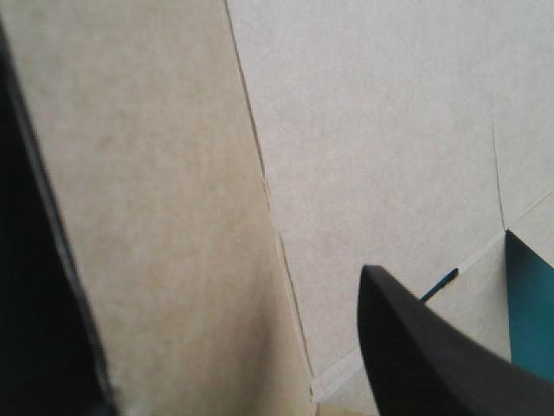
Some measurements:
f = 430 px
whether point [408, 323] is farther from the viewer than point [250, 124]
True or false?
False.
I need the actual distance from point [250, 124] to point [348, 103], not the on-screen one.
5.7 centimetres.
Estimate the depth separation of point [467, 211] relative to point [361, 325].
14.0 centimetres.
